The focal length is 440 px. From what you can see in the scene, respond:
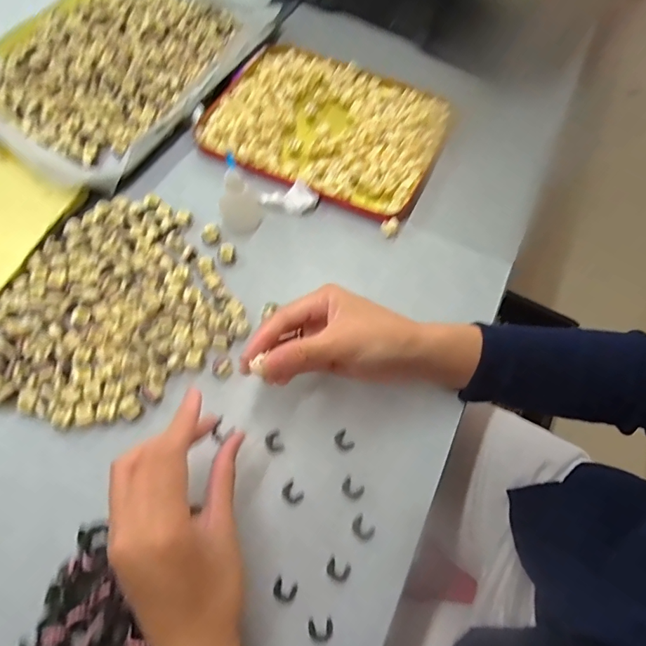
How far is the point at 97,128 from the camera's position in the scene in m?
0.470

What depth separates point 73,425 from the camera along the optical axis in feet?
1.097

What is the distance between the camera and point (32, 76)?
1.653 feet

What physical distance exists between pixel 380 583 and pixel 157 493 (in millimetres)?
171

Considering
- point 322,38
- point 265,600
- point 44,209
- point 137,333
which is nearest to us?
point 265,600

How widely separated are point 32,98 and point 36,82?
2.5cm

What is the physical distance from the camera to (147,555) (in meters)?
0.211

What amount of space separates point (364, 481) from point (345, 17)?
0.612 metres

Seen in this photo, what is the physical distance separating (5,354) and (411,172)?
0.410m

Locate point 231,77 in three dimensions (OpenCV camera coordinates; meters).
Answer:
(-0.111, -0.297, 0.534)

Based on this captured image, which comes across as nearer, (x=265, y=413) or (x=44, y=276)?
(x=265, y=413)

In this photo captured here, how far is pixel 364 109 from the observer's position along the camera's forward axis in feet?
1.678

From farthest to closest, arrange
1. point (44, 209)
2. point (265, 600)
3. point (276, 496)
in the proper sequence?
point (44, 209)
point (276, 496)
point (265, 600)

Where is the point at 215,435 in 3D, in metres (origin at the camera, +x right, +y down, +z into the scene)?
(-0.071, 0.074, 0.291)

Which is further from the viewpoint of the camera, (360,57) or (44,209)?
(360,57)

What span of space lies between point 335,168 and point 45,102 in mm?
321

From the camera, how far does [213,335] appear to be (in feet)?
1.229

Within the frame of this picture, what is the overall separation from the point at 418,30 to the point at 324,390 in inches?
19.15

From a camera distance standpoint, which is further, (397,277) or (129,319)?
(397,277)

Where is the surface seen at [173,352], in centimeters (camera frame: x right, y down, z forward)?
(-12.2, 2.4, 36.2)

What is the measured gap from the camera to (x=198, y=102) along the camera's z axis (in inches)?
19.42

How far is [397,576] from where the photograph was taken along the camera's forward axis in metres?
0.303

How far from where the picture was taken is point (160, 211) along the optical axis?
427 mm
